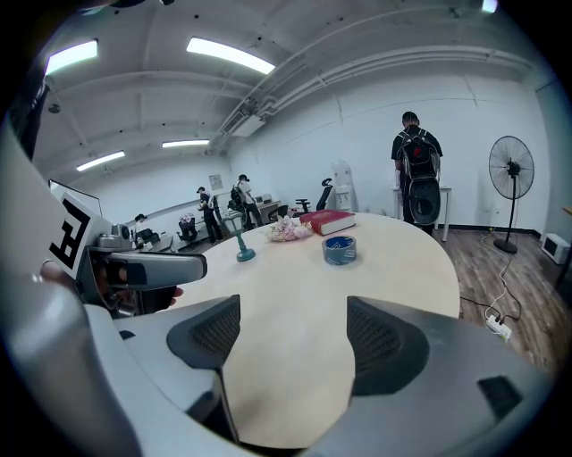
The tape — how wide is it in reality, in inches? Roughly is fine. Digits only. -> 3
